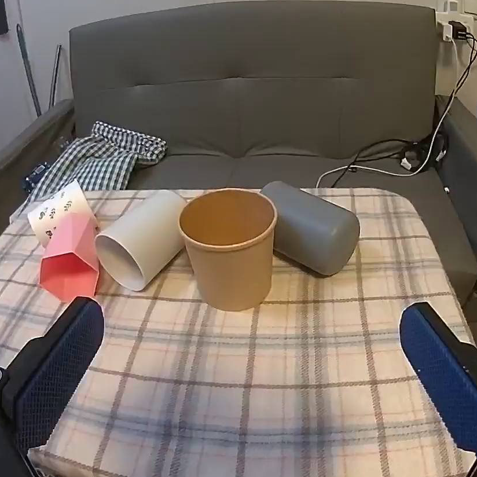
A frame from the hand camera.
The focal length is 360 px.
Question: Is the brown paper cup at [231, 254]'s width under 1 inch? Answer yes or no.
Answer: No.

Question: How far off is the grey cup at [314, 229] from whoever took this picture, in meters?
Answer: 0.333 meters.

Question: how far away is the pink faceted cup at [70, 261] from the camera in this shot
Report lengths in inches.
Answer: 13.3 inches.

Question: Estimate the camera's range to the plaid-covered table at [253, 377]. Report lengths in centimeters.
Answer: 26.2 centimeters.

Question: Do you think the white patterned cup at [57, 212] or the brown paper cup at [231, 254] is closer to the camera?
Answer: The brown paper cup.

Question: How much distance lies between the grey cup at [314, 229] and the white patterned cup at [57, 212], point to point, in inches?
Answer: 11.9 inches.

